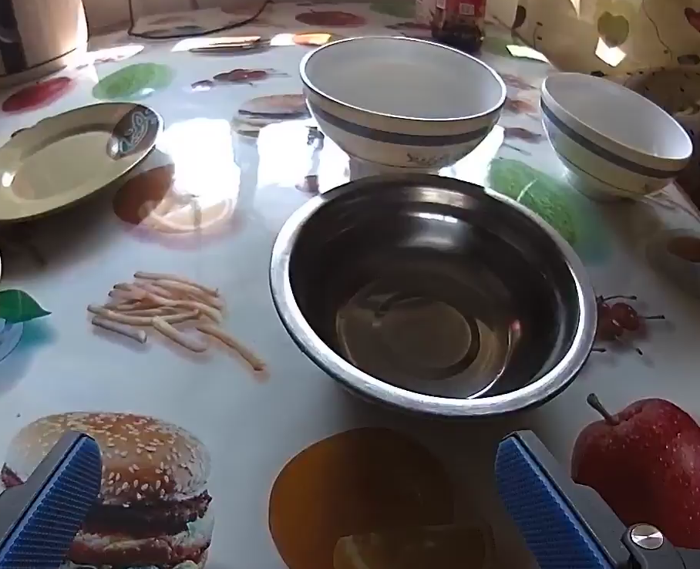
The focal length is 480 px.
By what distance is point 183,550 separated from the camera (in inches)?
5.26

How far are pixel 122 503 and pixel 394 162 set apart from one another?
0.627 ft

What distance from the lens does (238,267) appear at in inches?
8.94

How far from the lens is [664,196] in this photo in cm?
30.0

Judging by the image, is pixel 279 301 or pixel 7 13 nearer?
pixel 279 301

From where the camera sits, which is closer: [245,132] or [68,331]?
[68,331]

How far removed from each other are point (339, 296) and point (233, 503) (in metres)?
0.10

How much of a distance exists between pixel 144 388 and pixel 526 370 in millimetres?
153

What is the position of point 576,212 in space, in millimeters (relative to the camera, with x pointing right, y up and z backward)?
(146, 46, -278)

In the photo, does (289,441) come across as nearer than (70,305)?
Yes

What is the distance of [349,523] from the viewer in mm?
146

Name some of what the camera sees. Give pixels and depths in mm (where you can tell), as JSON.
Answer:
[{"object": "steel bowl", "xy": [432, 287], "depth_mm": 219}, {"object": "smaller white bowl", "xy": [614, 135]}, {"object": "large white striped bowl", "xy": [402, 102], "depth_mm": 268}]

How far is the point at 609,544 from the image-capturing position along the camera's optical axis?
0.214 ft

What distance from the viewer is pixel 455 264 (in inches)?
8.72

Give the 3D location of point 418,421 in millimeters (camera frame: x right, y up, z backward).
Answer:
(27, -52, -175)

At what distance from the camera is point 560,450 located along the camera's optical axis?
0.17 metres

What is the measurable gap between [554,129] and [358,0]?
0.54 metres

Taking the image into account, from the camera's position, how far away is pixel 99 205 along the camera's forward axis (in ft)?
0.85
